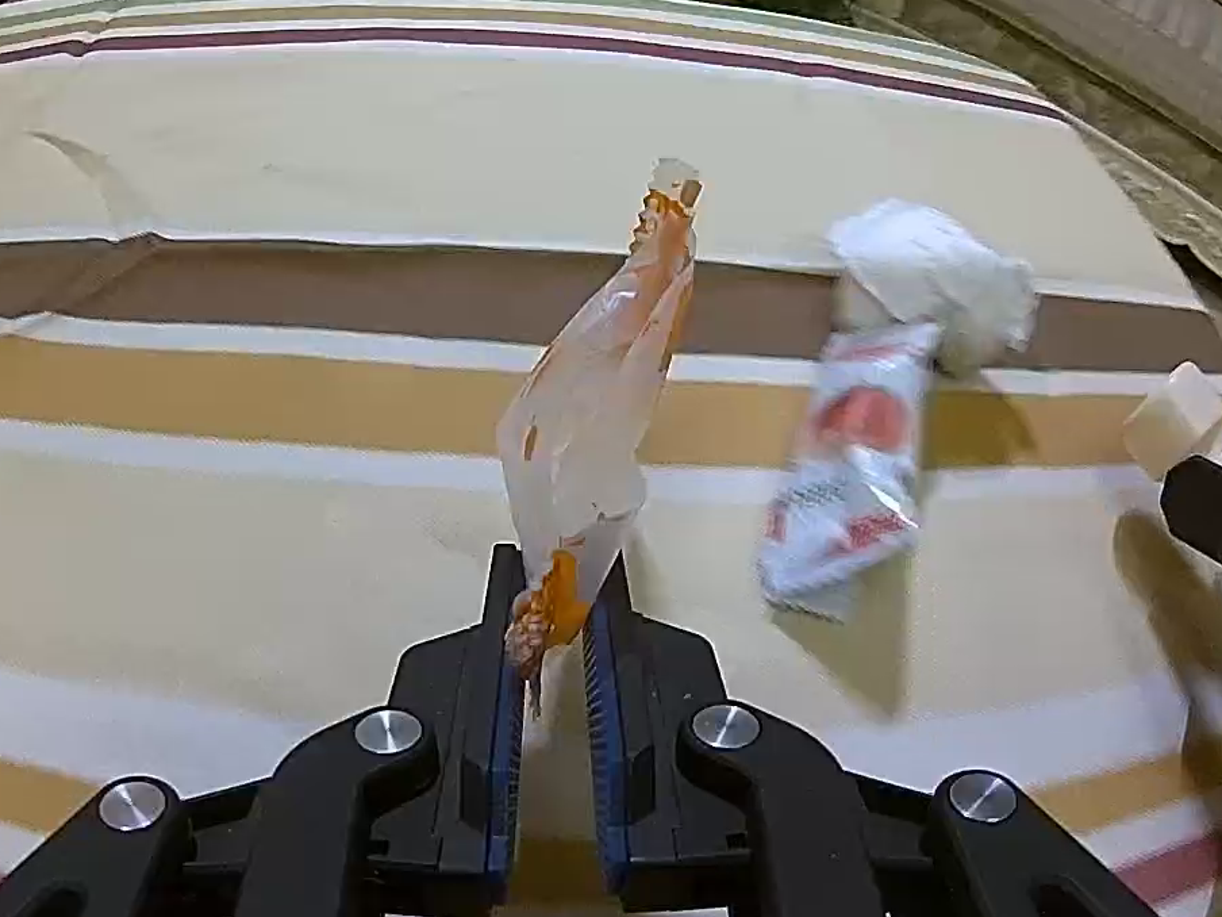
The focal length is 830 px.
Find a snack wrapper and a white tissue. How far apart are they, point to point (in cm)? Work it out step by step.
Snack wrapper: at (576, 422), depth ≈ 10.6 cm
White tissue: at (898, 252), depth ≈ 17.8 cm
Offset across the image ≈ 8.3 cm
Depth offset = 17.8 - 10.6 = 7.2 cm
Straight-line distance = √(offset across the image² + depth offset²) = √(8.3² + 7.2²) = 11.0 cm
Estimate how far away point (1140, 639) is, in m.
0.146
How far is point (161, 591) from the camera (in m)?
0.140
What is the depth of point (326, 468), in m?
0.163
